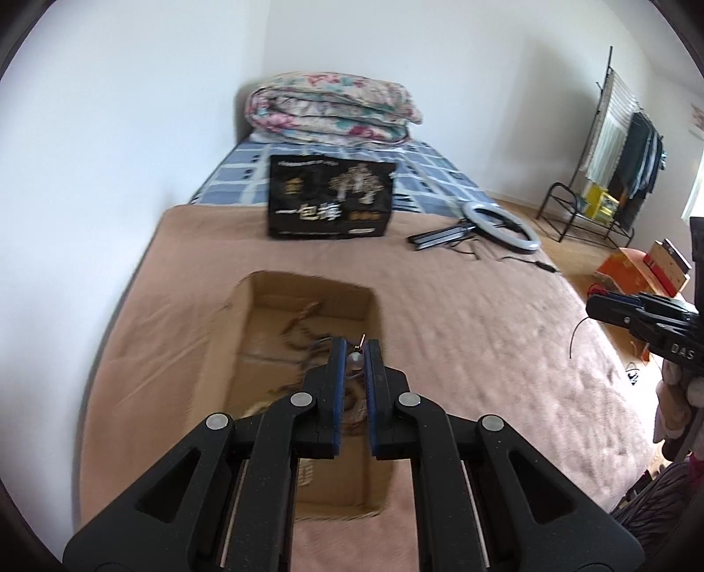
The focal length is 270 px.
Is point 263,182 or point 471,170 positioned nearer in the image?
point 263,182

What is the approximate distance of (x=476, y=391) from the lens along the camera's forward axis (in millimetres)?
309

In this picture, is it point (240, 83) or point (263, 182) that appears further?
point (240, 83)

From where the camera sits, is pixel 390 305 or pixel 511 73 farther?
pixel 511 73

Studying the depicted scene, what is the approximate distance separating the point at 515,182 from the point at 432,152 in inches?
39.59

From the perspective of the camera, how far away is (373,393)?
8.3 centimetres

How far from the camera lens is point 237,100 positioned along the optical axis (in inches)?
33.51

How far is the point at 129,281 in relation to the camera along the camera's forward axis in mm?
345

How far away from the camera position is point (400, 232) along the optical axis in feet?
1.86

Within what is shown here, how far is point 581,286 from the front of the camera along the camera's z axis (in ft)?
3.88

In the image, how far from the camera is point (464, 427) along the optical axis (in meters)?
0.07

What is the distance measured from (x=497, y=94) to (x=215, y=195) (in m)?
1.79

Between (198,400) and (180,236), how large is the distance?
358 mm

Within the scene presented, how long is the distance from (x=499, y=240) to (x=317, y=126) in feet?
2.69

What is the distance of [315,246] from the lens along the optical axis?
48.4 cm

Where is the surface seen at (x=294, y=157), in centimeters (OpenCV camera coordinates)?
(-9.7, -19.9, 41.1)

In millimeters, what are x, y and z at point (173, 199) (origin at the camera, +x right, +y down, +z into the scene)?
(-408, -178, 498)
